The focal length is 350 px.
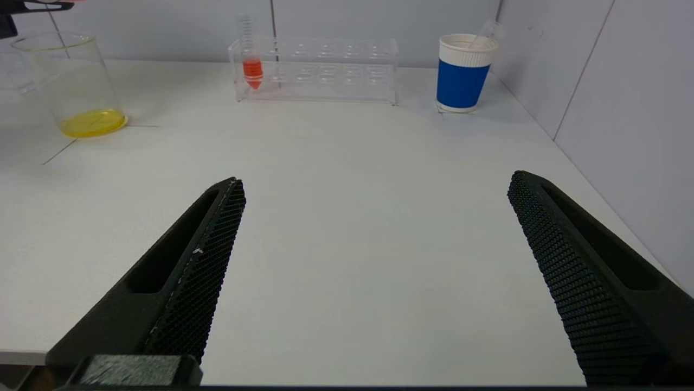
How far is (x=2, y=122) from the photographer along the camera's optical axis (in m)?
0.46

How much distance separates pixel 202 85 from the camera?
1.874 feet

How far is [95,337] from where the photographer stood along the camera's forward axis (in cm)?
6.7

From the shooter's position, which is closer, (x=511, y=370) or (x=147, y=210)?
(x=511, y=370)

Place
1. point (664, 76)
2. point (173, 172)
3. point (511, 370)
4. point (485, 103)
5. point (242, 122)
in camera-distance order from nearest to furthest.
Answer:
point (511, 370) → point (664, 76) → point (173, 172) → point (242, 122) → point (485, 103)

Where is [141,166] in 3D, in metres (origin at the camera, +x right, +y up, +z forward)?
(-0.229, 0.037, 0.386)

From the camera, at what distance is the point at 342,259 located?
0.939ft

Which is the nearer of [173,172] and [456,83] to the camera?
[173,172]

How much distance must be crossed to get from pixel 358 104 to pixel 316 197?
22.8 centimetres

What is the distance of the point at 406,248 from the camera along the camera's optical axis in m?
0.30

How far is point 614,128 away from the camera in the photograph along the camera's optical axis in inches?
13.60

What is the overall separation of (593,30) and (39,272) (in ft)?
1.86

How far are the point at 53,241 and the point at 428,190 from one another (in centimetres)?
33.8

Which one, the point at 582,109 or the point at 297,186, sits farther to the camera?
the point at 582,109

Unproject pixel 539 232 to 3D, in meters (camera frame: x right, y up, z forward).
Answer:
(0.057, -0.010, 0.106)

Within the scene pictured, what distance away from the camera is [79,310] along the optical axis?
0.24m

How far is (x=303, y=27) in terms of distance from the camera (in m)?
0.64

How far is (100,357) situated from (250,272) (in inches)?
8.50

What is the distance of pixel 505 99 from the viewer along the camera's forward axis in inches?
21.70

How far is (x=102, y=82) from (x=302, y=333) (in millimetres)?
398

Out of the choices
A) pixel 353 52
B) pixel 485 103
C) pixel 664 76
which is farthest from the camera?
pixel 353 52

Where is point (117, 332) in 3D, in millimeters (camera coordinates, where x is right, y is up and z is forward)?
(-45, -25, 68)

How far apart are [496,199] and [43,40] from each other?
0.55m
